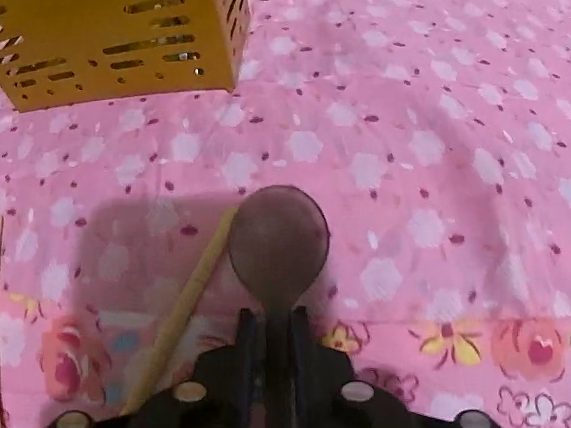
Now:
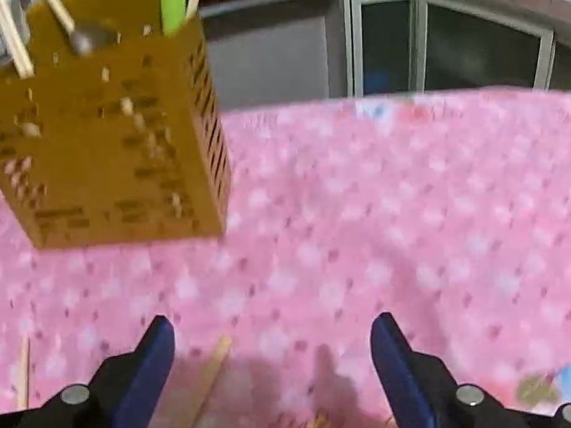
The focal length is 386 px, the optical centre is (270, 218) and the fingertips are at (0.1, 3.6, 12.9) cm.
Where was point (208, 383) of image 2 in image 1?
[205, 273]
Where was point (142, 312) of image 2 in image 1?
[129, 178]
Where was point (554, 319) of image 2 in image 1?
out of view
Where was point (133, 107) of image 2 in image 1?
out of view
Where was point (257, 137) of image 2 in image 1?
out of view
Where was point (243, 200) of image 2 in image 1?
[263, 47]
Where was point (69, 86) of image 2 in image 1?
out of view
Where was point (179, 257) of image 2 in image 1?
[178, 110]
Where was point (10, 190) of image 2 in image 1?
out of view
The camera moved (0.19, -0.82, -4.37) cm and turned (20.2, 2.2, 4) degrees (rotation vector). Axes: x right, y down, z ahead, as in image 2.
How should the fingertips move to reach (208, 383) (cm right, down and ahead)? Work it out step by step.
Same point in image 1: (205, 273)
Lens distortion: too large to triangulate
Depth ≈ 16.8 cm
Right of the camera ≈ -2.9 cm
Down from the camera ≈ 7.8 cm
Offset = (right, down, depth) - fingertips = (-2.9, 7.8, 16.8) - (0.1, 3.6, 12.9) = (-3.0, 4.2, 3.9) cm
Is that point where the fingertips would close? no
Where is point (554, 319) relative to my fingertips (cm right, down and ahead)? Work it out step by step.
Same point in image 1: out of view, so can't triangulate
Depth ≈ 16.0 cm
Right of the camera ≈ 15.2 cm
Down from the camera ≈ 5.4 cm
Offset = (right, down, depth) - fingertips = (15.2, 5.4, 16.0) - (0.1, 3.6, 12.9) = (15.1, 1.8, 3.1) cm
Is that point where the fingertips would close? no
